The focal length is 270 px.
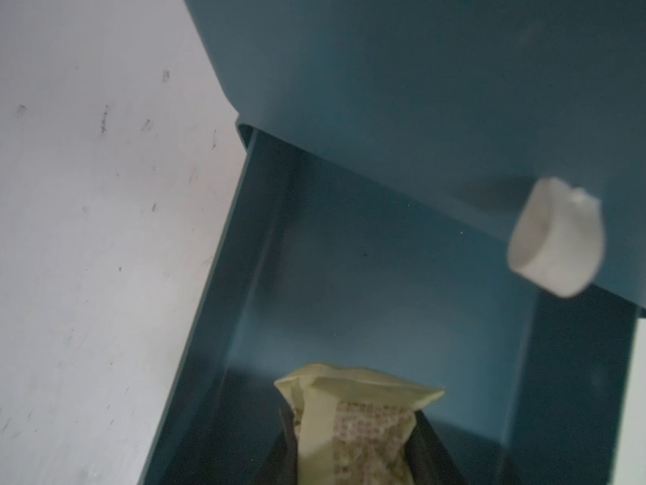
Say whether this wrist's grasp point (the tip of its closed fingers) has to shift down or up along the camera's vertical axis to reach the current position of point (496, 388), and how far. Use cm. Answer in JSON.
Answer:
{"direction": "down", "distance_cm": 3.3}

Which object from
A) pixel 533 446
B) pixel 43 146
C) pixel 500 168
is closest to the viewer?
pixel 500 168

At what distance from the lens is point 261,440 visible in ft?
0.501

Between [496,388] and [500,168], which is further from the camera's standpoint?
[496,388]

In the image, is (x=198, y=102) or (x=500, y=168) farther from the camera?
(x=198, y=102)

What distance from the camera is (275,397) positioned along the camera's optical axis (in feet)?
0.513

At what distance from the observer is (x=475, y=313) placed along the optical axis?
17.1cm

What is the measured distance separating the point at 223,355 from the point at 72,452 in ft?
0.297

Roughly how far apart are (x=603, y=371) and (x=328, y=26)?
189 mm

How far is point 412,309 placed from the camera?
170 millimetres

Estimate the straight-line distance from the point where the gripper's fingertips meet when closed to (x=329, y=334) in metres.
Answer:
0.072

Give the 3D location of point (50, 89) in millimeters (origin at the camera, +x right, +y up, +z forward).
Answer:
(-161, 84, 177)

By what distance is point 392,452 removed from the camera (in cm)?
7.1

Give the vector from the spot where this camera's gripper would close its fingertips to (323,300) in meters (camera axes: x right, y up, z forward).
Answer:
(-0.005, 0.021, 0.075)

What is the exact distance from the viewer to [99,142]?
0.174 metres

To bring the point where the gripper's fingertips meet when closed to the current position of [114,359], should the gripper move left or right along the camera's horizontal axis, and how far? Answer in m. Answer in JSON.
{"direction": "left", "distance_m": 0.121}

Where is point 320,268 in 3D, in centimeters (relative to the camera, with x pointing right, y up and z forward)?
(0.0, -1.6, 17.0)

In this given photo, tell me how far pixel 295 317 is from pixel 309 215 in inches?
2.37

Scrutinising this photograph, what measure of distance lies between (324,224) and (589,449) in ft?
0.579

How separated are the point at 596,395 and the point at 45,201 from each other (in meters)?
0.314

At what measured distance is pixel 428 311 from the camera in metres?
0.170

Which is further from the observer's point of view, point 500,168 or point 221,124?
point 221,124

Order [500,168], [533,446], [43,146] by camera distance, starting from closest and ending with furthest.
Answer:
[500,168] < [533,446] < [43,146]

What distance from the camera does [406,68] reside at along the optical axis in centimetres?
4.8

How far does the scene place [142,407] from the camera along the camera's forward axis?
151 mm

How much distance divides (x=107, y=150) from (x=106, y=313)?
9.1 centimetres

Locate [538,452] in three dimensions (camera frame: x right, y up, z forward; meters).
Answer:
(0.125, -0.114, 0.143)
